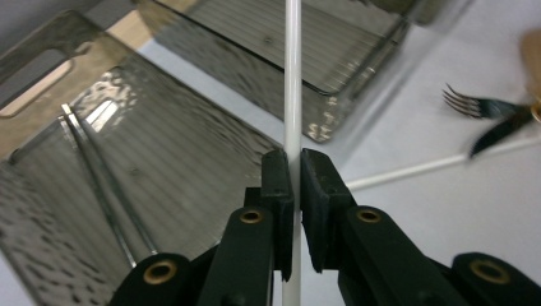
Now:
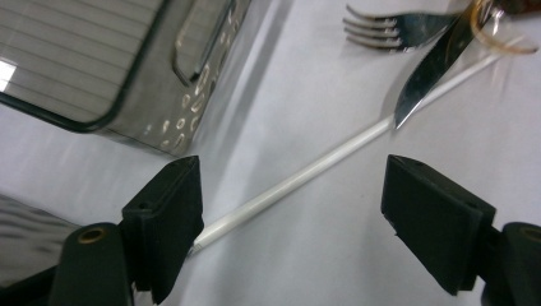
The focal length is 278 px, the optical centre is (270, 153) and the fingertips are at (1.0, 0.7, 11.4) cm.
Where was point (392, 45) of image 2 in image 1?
[474, 114]
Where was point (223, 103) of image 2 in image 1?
[355, 122]
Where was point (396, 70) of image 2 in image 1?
[473, 128]
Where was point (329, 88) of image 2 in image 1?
[425, 129]
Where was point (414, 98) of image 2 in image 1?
[484, 146]
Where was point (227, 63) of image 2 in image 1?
[362, 99]
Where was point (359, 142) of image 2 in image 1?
[439, 163]
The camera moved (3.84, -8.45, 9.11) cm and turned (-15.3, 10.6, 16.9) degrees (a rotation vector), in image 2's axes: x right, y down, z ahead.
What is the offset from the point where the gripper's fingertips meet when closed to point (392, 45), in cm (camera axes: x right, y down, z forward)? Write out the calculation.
Same point in image 1: (474, 114)
Lens distortion: small
Without the rotation = (474, 114) rotated by (15.3, -10.6, -16.9) degrees = (390, -9)
Shift in y = -9 - 45 = -54 px
Pixels from centre = -9 - 153 = -162 px
Depth = (focal length × move down - pixels from centre × move ahead) / shift = (278 × (-8.45) - (-162) × 9.11) / (-54) = (-2349.1 - (-1475.82)) / (-54) = -873.28 / (-54) = 16.2 cm
Right of the camera = (x - centre x) × depth / focal length = (392 - 270) × 16.2 / 278 = 7.1 cm
Down from the camera = (y - centre y) × depth / focal length = (45 - 153) × 16.2 / 278 = -6.3 cm
From the fingertips = (right, down, depth) - fingertips = (7.1, -6.3, 16.2) - (1.0, 0.7, 11.4) = (6.1, -7.0, 4.8) cm
Between the fingers? no
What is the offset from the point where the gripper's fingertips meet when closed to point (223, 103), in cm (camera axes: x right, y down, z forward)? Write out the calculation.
Same point in image 1: (355, 122)
Lens distortion: small
Without the rotation = (355, 122) rotated by (15.3, -10.6, -16.9) degrees = (282, 29)
Shift in y = 29 - 103 = -74 px
Pixels from centre = 29 - 153 = -124 px
Depth = (focal length × move down - pixels from centre × move ahead) / shift = (278 × (-8.45) - (-124) × 9.11) / (-74) = (-2349.1 - (-1129.64)) / (-74) = -1219.46 / (-74) = 16.5 cm
Right of the camera = (x - centre x) × depth / focal length = (223 - 270) × 16.5 / 278 = -2.8 cm
Down from the camera = (y - centre y) × depth / focal length = (103 - 153) × 16.5 / 278 = -3.0 cm
From the fingertips = (right, down, depth) - fingertips = (-2.8, -3.0, 16.5) - (1.0, 0.7, 11.4) = (-3.8, -3.7, 5.1) cm
Between the fingers? no
